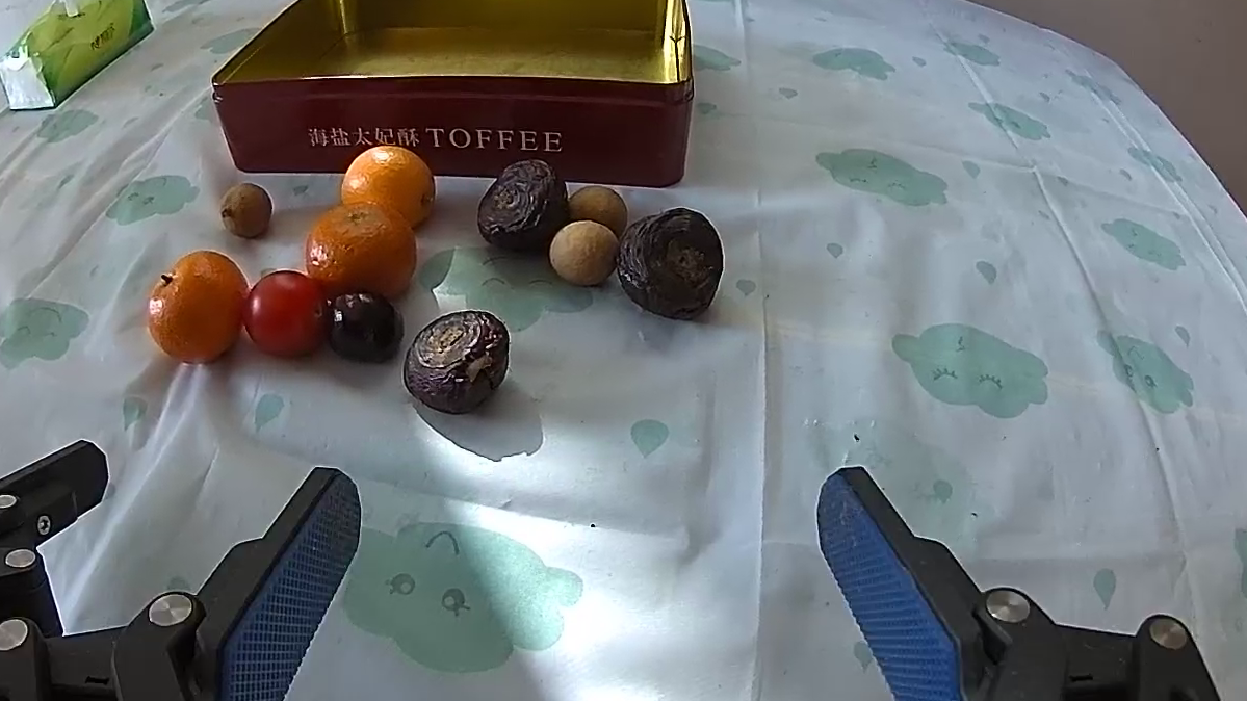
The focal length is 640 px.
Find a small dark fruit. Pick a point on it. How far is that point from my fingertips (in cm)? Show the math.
Where the fingertips would meet: pixel (596, 476), depth ≈ 12.9 cm
Small dark fruit: pixel (363, 325), depth ≈ 20.5 cm
Ahead = object depth − fingertip depth = 20.5 − 12.9 = 7.6 cm
Right of the fingertips ≈ -7.7 cm
Down from the fingertips ≈ -2.8 cm
Straight-line distance = √(ahead² + right² + down²) = √(7.6² + (-7.7)² + (-2.8)²) = 11.2 cm
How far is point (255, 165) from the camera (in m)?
0.294
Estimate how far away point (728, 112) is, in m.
0.339
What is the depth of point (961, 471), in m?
0.187
